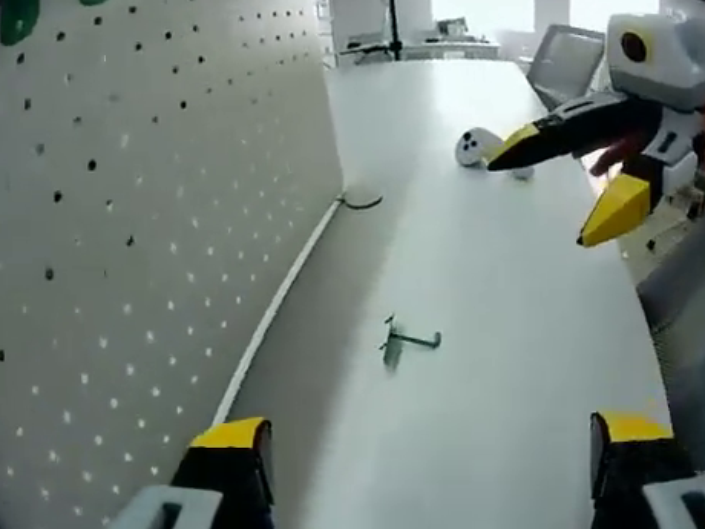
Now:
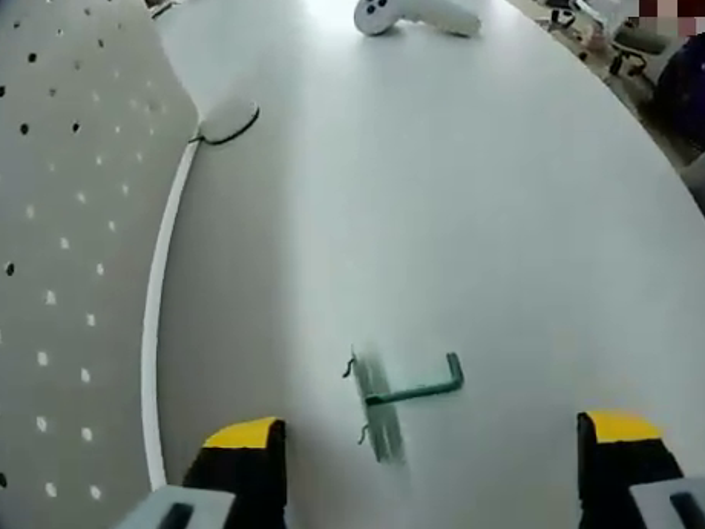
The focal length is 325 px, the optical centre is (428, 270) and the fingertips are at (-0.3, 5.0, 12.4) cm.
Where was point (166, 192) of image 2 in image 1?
[308, 231]
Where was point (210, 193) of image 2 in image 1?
[338, 240]
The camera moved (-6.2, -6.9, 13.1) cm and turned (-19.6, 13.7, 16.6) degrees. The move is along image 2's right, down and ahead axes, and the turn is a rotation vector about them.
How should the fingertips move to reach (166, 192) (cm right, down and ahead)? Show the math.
In image 1: (308, 231)
Lens distortion: too large to triangulate
Depth by eye ≈ 15.9 cm
Right of the camera ≈ -17.5 cm
Down from the camera ≈ -5.2 cm
From the fingertips = (right, down, depth) − fingertips = (-17.5, -5.2, 15.9) − (-0.3, 5.0, 12.4) = (-17.2, -10.2, 3.5) cm
Would closing now pinch that exact spot? no
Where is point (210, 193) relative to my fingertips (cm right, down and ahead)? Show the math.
In image 1: (338, 240)
Lens distortion: too large to triangulate
Depth by eye ≈ 17.4 cm
Right of the camera ≈ -14.3 cm
Down from the camera ≈ -5.0 cm
From the fingertips = (right, down, depth) − fingertips = (-14.3, -5.0, 17.4) − (-0.3, 5.0, 12.4) = (-14.0, -10.0, 5.0) cm
Would closing now pinch that exact spot? no
